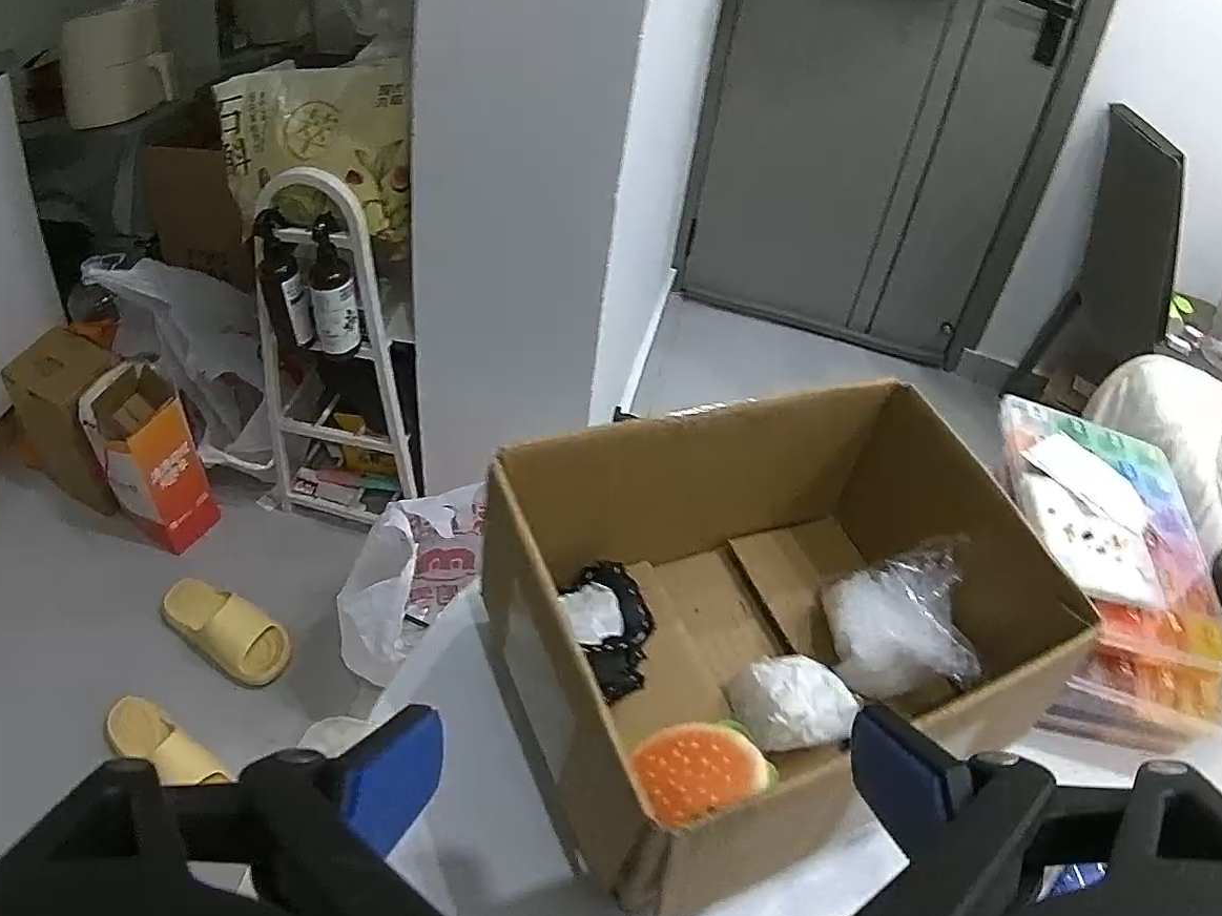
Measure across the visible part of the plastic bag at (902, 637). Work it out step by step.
Physical size ≈ 6.0 cm
Edges: (889, 559), (911, 691)
Size in the image = √((911 - 889)² + (691 - 559)²) = 134 px
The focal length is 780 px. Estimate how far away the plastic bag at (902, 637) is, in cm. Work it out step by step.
Depth = focal length × physical size / size in the image = 780 × 6.0 / 134 = 34.9 cm
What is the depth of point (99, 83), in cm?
107.8
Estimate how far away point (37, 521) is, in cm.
114.9
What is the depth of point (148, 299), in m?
1.040
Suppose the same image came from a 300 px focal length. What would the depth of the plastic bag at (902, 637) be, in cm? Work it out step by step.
Depth = focal length × physical size / size in the image = 300 × 6.0 / 134 = 13.4 cm
